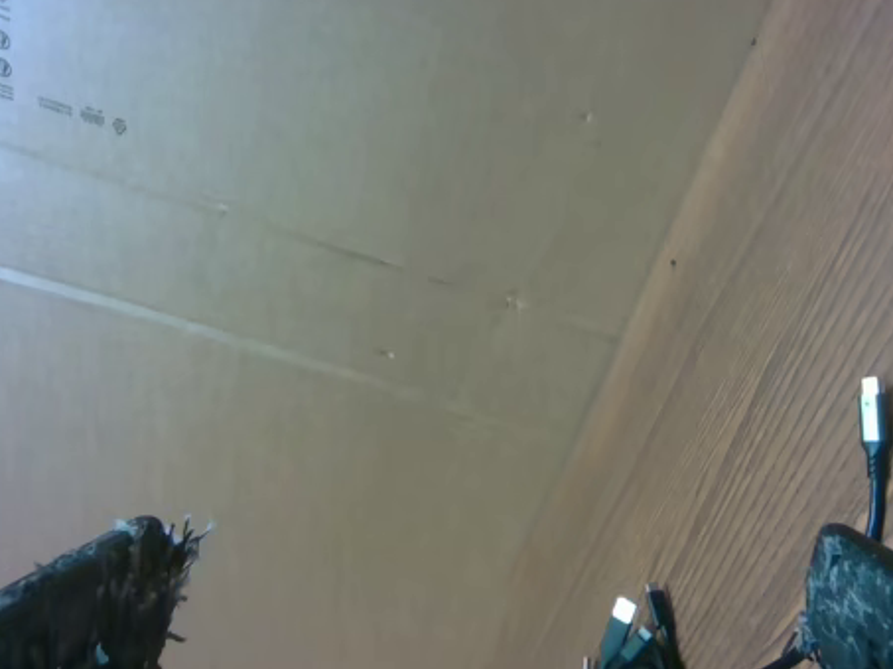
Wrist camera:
The forward distance from the fingertips along the tool axis to the silver plug at pixel (x=870, y=411) is 6.5 inches.
Lining my fingers up with the silver plug at pixel (x=870, y=411) takes a sideways move of 6.3 inches to the right.
